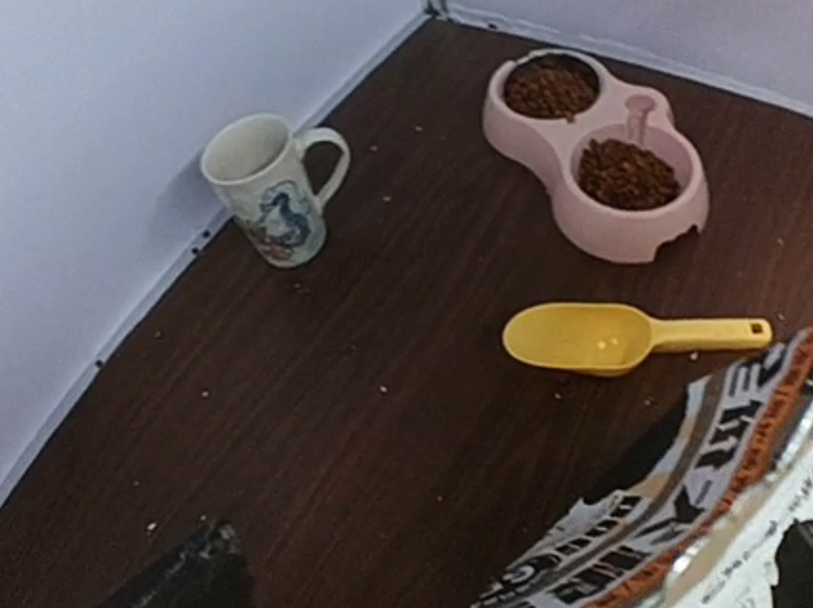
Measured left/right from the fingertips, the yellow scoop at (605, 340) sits 3.0 in right.
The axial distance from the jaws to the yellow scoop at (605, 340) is 14.5 in.
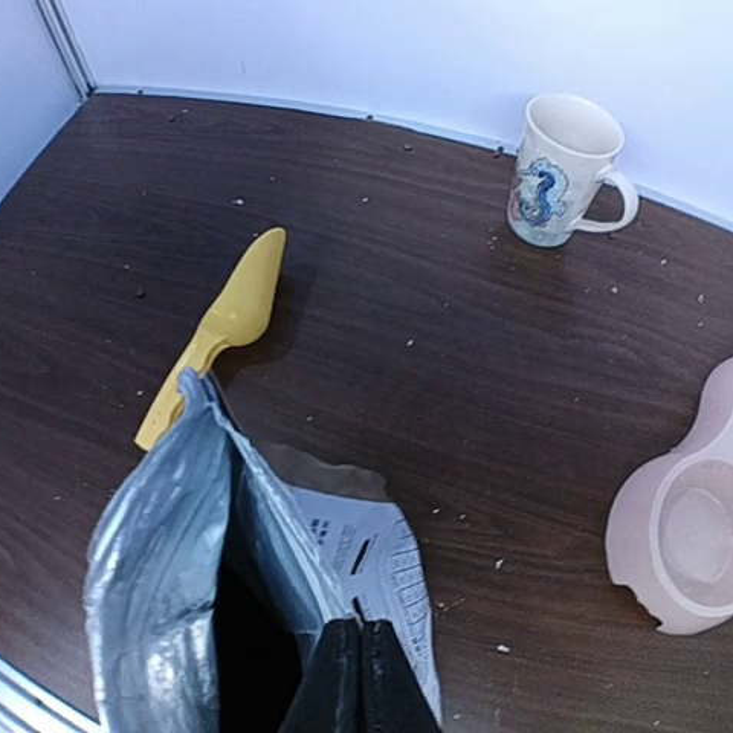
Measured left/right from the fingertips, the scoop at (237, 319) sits 3.9 in left.
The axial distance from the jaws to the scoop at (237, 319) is 13.5 in.
